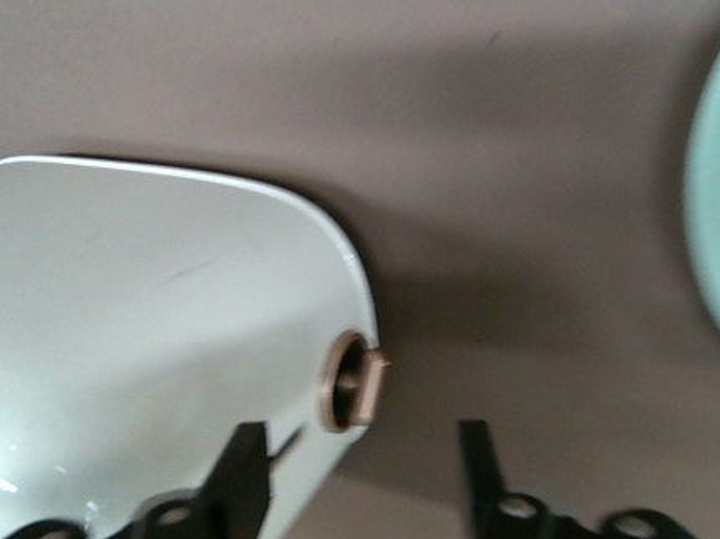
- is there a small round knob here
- Yes
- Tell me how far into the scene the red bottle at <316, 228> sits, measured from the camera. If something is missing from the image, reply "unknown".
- unknown
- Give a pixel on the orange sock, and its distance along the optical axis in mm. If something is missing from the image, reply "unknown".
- unknown
